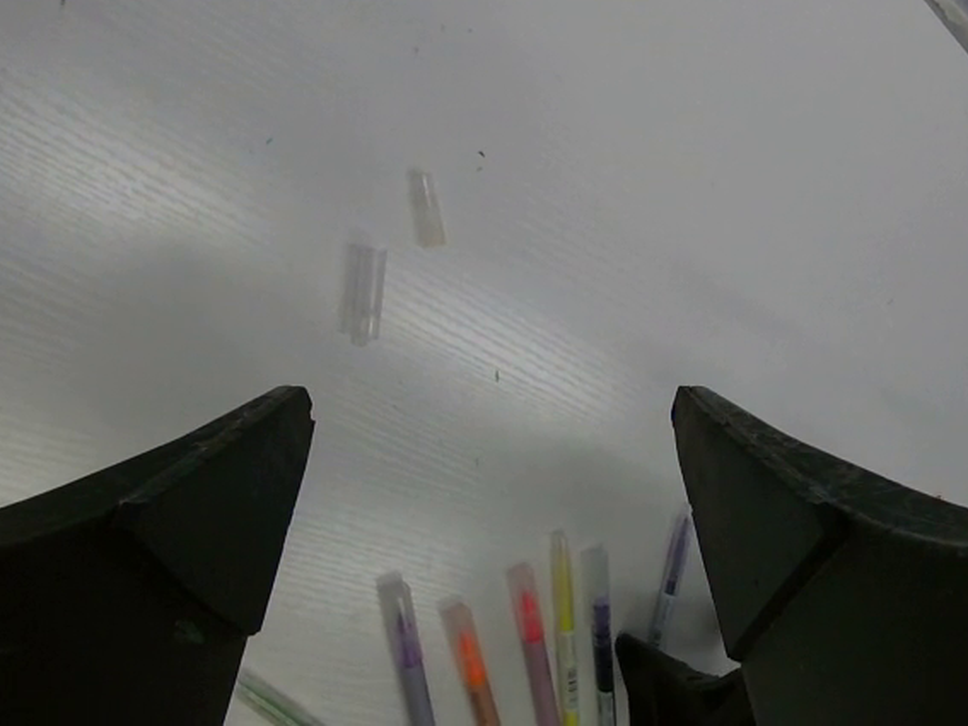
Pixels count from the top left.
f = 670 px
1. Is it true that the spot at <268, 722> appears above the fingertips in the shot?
No.
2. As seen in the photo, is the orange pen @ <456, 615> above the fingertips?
No.
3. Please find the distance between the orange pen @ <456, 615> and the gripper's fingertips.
About 22.2 centimeters.
